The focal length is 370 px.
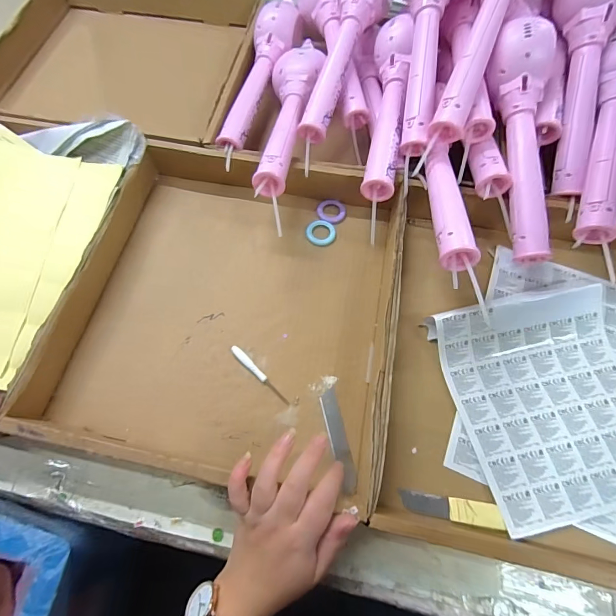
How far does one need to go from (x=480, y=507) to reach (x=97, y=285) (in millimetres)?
465

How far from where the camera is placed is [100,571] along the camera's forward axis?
0.415m

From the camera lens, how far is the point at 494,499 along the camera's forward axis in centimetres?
35.9

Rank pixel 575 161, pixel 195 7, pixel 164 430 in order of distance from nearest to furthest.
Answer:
pixel 164 430 < pixel 575 161 < pixel 195 7

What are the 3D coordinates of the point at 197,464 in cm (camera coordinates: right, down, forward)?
(-9.7, 13.5, 31.7)

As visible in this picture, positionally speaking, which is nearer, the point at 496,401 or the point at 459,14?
the point at 496,401

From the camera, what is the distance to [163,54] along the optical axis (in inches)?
25.27

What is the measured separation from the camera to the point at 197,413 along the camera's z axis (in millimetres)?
384

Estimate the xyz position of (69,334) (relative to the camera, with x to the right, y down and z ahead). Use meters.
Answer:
(-0.267, 0.030, 0.394)

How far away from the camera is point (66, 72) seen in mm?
586

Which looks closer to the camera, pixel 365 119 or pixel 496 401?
pixel 496 401

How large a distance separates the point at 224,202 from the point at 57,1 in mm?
556

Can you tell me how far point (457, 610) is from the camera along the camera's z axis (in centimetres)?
33.5

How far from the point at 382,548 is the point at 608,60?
1.938 feet

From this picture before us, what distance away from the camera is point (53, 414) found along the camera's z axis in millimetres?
377

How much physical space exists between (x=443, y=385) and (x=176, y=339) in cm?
30.0

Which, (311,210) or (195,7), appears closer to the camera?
(311,210)

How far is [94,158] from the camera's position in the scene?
1.533 ft

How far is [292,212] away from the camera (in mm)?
489

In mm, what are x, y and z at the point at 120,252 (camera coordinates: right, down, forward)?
(-240, -71, 451)

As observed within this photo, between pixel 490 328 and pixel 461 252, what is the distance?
0.313ft

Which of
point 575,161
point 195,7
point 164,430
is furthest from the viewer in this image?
point 195,7

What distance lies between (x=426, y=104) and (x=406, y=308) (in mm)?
238
